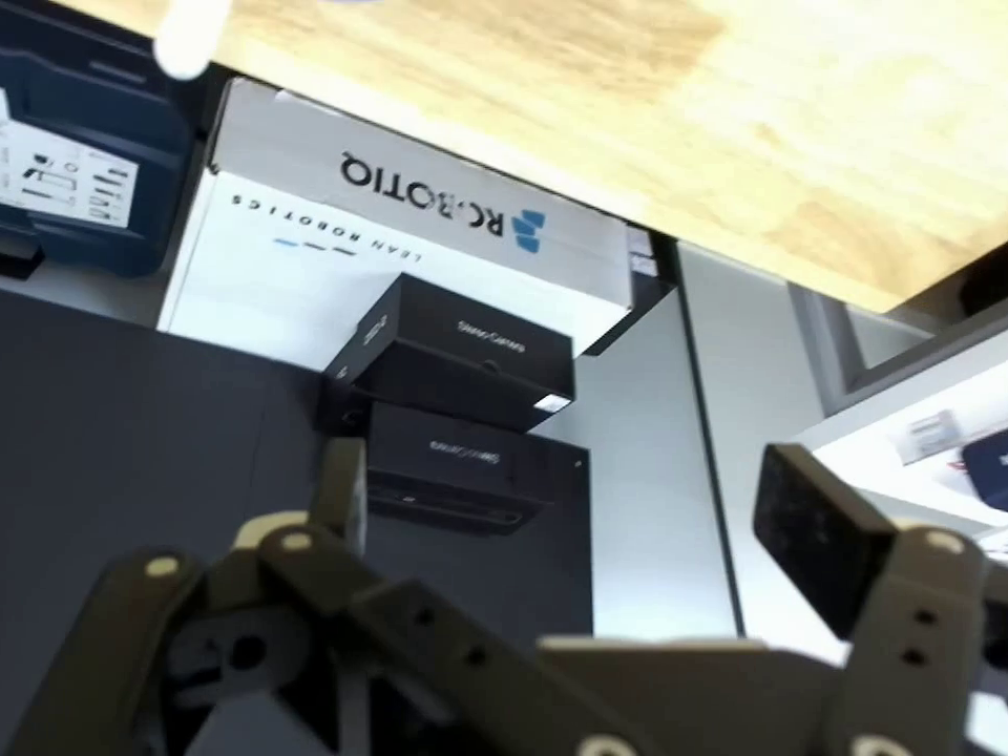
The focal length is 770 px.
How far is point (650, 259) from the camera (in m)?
0.895
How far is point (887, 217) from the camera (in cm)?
45.2
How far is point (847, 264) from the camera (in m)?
0.487
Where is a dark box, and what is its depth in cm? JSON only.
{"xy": [443, 355], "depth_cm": 70.1}
